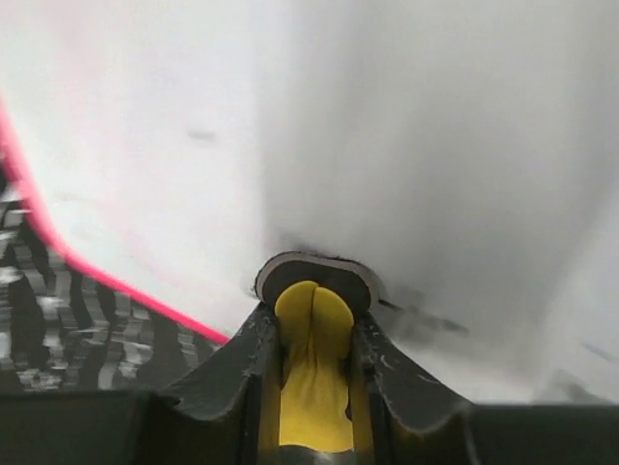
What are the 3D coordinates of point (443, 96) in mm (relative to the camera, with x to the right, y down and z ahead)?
(32, -32, 115)

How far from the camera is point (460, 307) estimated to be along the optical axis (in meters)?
0.144

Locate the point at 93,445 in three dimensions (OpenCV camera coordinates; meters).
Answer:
(-0.017, 0.017, 0.037)

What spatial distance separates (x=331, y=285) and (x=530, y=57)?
0.243 feet

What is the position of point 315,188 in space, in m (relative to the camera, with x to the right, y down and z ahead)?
(0.002, -0.013, 0.140)

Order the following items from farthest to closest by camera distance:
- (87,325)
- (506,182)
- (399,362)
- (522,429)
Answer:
1. (87,325)
2. (506,182)
3. (399,362)
4. (522,429)

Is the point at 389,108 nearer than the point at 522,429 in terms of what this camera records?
No

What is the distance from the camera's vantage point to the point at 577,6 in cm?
9.8

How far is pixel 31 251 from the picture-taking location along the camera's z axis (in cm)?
26.6

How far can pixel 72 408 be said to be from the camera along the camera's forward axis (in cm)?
3.5

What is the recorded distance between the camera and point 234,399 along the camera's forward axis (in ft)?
0.256

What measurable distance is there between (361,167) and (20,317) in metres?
0.229

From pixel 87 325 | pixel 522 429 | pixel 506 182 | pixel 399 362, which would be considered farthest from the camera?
pixel 87 325

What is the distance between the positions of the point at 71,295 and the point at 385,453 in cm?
23.5

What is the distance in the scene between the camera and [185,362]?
232mm

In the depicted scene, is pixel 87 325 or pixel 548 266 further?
pixel 87 325

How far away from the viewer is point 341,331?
0.129 metres

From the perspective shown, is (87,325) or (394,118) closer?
(394,118)

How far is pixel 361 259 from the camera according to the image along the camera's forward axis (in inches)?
5.65

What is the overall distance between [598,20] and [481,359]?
0.102 m

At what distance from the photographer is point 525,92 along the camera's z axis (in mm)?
109

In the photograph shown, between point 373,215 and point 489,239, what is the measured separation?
3.2 cm
